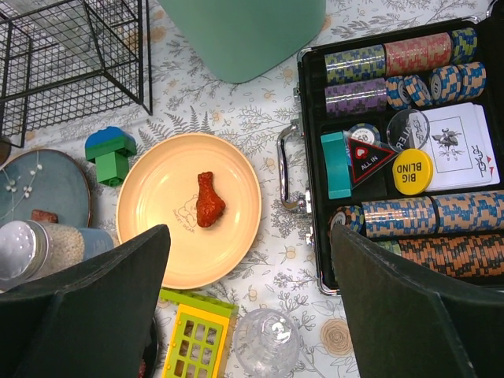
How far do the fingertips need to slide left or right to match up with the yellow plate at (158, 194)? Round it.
0.13 meters left
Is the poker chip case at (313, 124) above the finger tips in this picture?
yes
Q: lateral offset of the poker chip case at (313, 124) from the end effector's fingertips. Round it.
0.07 meters right
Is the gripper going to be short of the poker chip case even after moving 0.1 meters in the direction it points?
yes
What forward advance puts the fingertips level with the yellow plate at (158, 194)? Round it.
0.19 meters
